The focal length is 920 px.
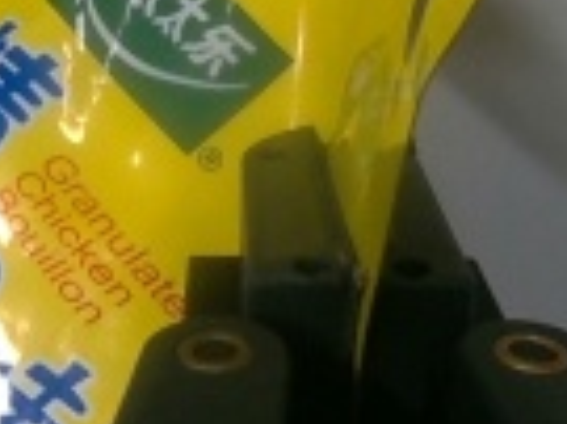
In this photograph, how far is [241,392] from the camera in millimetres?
69

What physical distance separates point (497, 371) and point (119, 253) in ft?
0.152

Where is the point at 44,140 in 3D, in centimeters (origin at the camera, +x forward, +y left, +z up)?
(11.1, 3.0, 0.9)

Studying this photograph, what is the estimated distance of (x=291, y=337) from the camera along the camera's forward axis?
80 mm

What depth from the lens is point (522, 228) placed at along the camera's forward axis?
138 millimetres

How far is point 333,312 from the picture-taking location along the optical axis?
0.259 ft

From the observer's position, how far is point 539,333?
7.8cm

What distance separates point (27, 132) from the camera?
0.366ft

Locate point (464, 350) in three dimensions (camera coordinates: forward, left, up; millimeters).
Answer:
(76, -15, -11)

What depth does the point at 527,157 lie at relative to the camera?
141mm

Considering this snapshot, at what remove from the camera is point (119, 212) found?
4.10 inches

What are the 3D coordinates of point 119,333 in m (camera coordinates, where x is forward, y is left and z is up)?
(0.098, 0.018, -0.013)

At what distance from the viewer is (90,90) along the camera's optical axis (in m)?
0.112
